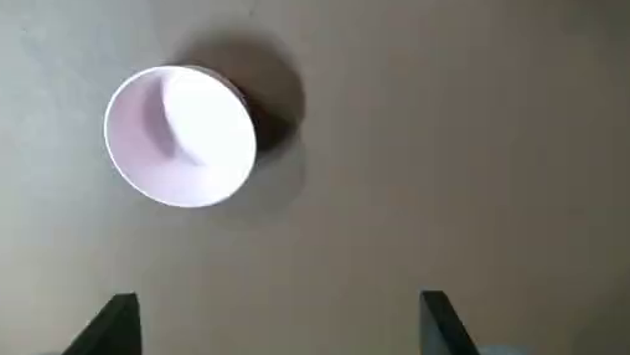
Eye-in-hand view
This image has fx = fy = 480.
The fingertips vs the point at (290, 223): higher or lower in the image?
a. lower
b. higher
a
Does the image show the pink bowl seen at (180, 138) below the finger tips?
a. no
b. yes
a
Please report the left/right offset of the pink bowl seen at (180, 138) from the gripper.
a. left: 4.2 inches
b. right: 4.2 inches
a
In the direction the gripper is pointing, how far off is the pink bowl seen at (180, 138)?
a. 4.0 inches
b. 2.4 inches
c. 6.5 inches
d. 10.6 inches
d
